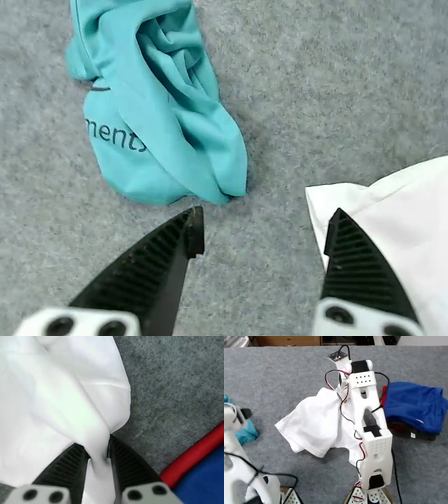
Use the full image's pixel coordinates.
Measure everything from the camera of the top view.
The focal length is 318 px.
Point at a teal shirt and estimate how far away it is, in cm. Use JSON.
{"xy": [161, 105], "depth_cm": 24.6}
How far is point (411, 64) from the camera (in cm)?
27.7
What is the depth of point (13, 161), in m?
0.295
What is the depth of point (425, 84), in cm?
27.5
